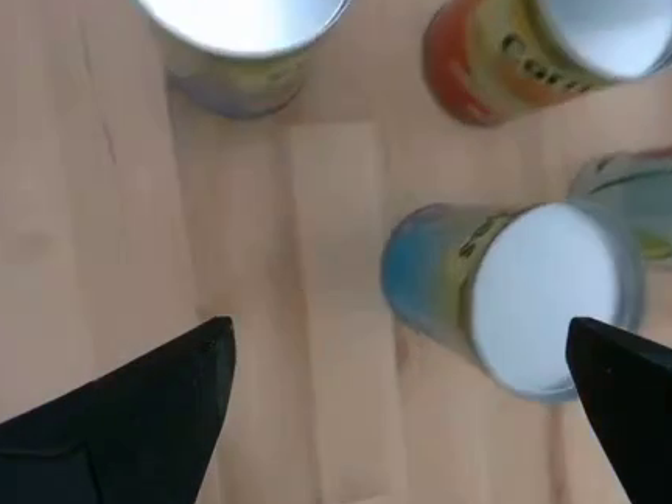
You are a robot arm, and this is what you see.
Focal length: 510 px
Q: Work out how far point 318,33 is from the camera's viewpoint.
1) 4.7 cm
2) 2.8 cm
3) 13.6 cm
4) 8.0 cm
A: 3)
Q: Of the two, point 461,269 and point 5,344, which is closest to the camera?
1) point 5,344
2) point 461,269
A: 2)
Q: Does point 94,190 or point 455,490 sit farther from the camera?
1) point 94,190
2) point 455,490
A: 2)
